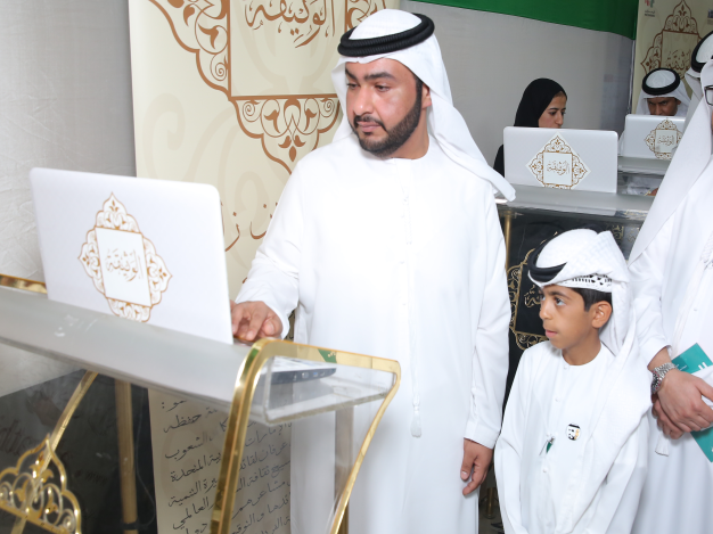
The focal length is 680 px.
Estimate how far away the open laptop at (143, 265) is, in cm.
92.9
